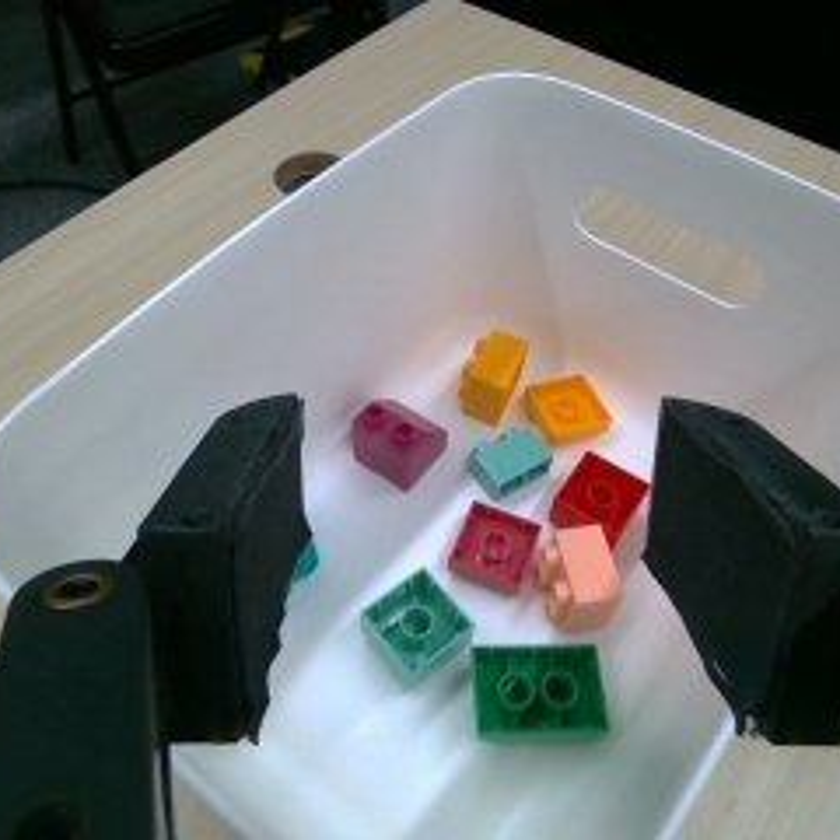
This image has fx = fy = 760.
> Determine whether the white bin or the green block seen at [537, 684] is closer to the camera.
the green block
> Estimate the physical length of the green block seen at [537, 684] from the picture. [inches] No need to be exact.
roughly 2 in
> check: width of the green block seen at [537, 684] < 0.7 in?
no
